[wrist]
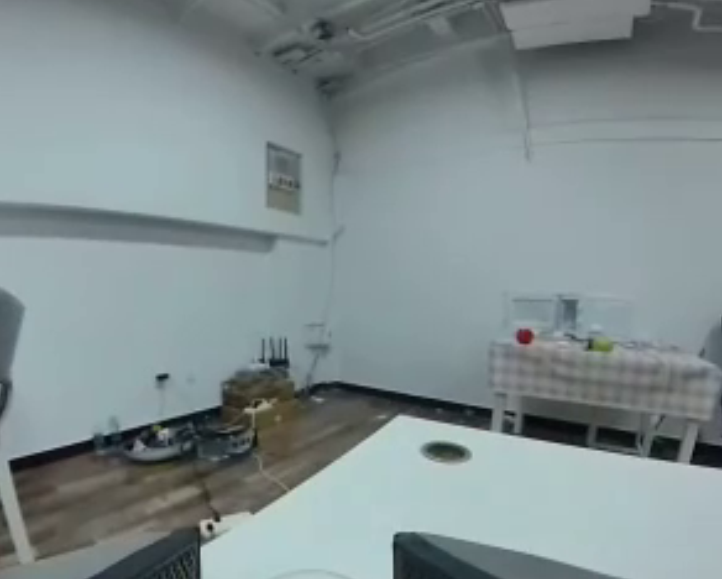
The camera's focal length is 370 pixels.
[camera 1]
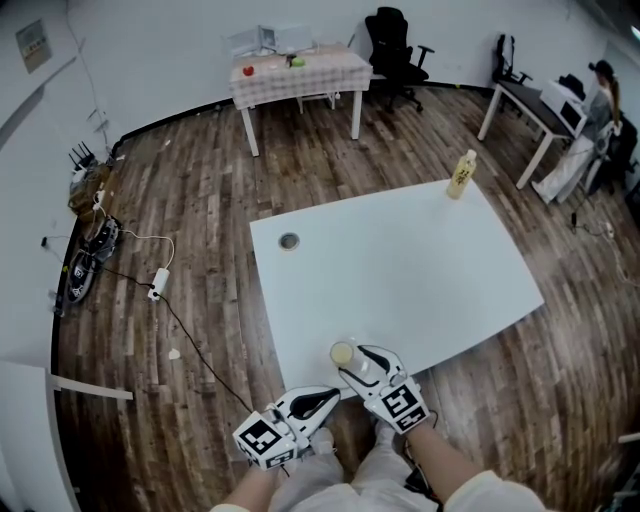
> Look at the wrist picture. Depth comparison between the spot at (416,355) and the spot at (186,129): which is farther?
the spot at (416,355)
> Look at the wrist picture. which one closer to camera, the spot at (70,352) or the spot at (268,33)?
the spot at (70,352)
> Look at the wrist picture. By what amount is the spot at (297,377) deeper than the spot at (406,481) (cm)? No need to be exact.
about 285 cm
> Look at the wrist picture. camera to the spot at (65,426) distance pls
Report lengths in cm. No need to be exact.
about 158 cm
